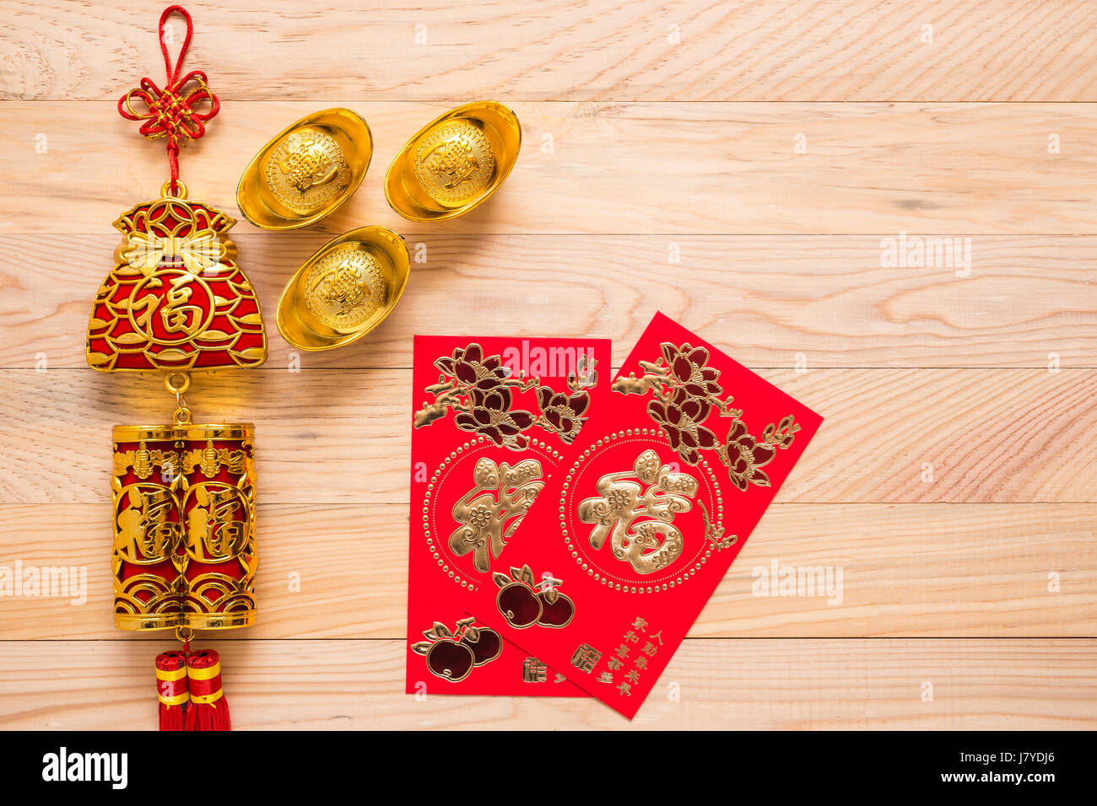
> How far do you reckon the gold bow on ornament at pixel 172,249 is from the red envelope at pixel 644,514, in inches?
9.9 in
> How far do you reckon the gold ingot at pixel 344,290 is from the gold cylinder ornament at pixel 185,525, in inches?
5.0 in
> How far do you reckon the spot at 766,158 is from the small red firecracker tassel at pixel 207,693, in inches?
14.4 in
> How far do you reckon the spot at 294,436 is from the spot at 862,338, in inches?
11.0 in
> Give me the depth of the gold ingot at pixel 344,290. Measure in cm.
37.6 cm
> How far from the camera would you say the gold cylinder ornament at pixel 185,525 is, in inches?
14.5 in
